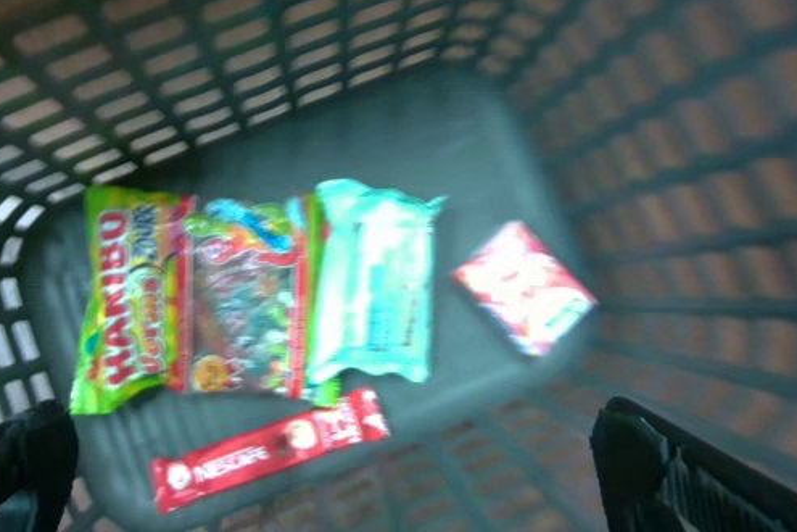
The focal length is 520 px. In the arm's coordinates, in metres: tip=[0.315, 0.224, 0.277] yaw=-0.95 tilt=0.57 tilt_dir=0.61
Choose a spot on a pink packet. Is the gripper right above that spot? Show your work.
Pink packet: at (520, 282)
Going straight down, the gripper lands at: (333, 340)
Gap right in the picture ≈ 0.119 m
Gap up in the picture ≈ 0.036 m
Picture right, in the arm's axes = (cos(yaw), sin(yaw)) = (cos(-0.95), sin(-0.95)) = (0.582, -0.813)
Picture up, in the arm's axes = (-sin(yaw), cos(yaw)) = (0.813, 0.582)
Move = gap right × picture right + gap up × picture up = 0.119 × (0.582, -0.813) + 0.036 × (0.813, 0.582) = (0.099, -0.076) m
New position = tip + move = (0.315, 0.224) + (0.099, -0.076) = (0.414, 0.148) m
Length of the move = √(0.099² + (-0.076)²) = 0.125 m
Lined up (within 0.02 m)? 0.125 ≥ 0.02, so no
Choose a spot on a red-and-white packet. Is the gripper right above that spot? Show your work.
Red-and-white packet: at (256, 453)
Going straight down, the gripper lands at: (333, 340)
Gap right in the picture ≈ -0.049 m
Gap up in the picture ≈ -0.075 m
Picture right, in the arm's axes = (cos(yaw), sin(yaw)) = (cos(-0.95), sin(-0.95)) = (0.582, -0.813)
Picture up, in the arm's axes = (-sin(yaw), cos(yaw)) = (0.813, 0.582)
Move = gap right × picture right + gap up × picture up = -0.049 × (0.582, -0.813) + (-0.075) × (0.813, 0.582) = (-0.089, -0.004) m
New position = tip + move = (0.315, 0.224) + (-0.089, -0.004) = (0.226, 0.220) m
Length of the move = √((-0.089)² + (-0.004)²) = 0.089 m
Lined up (within 0.02 m)? 0.089 ≥ 0.02, so no
